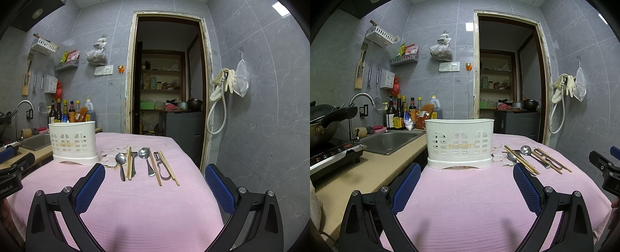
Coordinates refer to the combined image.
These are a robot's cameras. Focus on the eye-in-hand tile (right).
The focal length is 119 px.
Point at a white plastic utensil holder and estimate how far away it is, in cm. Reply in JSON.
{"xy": [459, 142], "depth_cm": 29.3}
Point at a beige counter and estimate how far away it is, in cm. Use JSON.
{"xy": [367, 170], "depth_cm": 22.7}
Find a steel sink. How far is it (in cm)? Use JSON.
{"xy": [391, 141], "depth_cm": 71.6}
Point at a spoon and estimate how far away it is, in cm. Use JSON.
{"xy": [525, 150], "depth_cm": 39.5}
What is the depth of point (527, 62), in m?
1.473
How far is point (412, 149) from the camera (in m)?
0.422
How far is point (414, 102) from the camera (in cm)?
94.2
